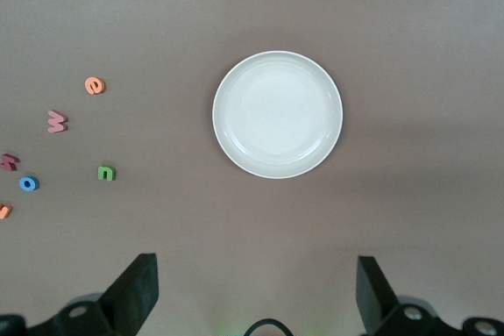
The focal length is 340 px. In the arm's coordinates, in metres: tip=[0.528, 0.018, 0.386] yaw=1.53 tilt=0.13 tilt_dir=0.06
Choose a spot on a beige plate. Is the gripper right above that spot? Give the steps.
Beige plate: pixel (276, 114)
Spot straight below the gripper: (270, 118)
Offset right in the image ≈ 0.010 m
Offset up in the image ≈ 0.007 m
Image right, in the arm's axes = (cos(yaw), sin(yaw)) = (cos(1.53), sin(1.53)) = (0.041, 0.999)
Image up, in the arm's axes = (-sin(yaw), cos(yaw)) = (-0.999, 0.041)
Move = offset right * image right + offset up * image up = 0.010 * (0.041, 0.999) + 0.007 * (-0.999, 0.041) = (-0.007, 0.010) m
Target = tip + move = (0.528, 0.018) + (-0.007, 0.010) = (0.521, 0.028) m
Distance to move = sqrt((-0.007)^2 + 0.010^2) = 0.012 m
Lined up (within 0.02 m)? 0.012 < 0.02, so yes
